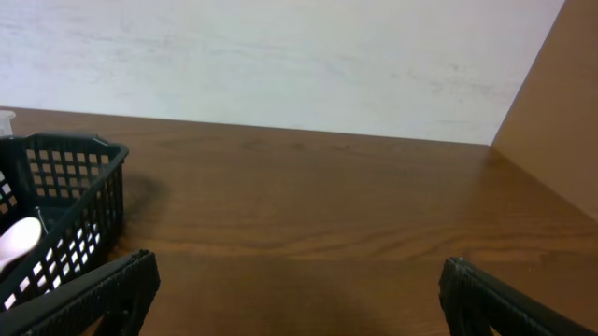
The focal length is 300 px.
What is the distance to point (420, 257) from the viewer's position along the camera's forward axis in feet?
1.139

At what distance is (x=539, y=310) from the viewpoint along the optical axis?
2.49 inches

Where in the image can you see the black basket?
[79,187]

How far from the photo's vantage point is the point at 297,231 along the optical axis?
36.0 cm

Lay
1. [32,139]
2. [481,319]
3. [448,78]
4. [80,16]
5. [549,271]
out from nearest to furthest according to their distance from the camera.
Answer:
[481,319]
[32,139]
[549,271]
[80,16]
[448,78]

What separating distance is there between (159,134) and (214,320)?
0.380 meters

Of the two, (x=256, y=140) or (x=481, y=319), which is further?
(x=256, y=140)

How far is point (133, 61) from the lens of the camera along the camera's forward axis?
53.3 centimetres

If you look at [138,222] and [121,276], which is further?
[138,222]

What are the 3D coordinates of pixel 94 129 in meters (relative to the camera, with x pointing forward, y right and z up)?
(0.523, -0.350, 0.065)

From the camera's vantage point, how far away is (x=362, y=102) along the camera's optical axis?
0.603 m

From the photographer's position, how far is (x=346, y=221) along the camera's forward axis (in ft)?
1.272

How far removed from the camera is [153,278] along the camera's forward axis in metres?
0.102

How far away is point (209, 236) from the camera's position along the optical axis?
33.7cm

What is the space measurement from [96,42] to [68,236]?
16.88 inches

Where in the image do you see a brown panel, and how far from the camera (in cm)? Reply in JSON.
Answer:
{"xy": [561, 111], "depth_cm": 52.8}

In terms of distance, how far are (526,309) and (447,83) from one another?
0.619 metres

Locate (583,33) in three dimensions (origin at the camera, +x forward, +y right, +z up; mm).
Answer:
(503, 479, 223)

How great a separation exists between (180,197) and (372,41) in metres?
0.420
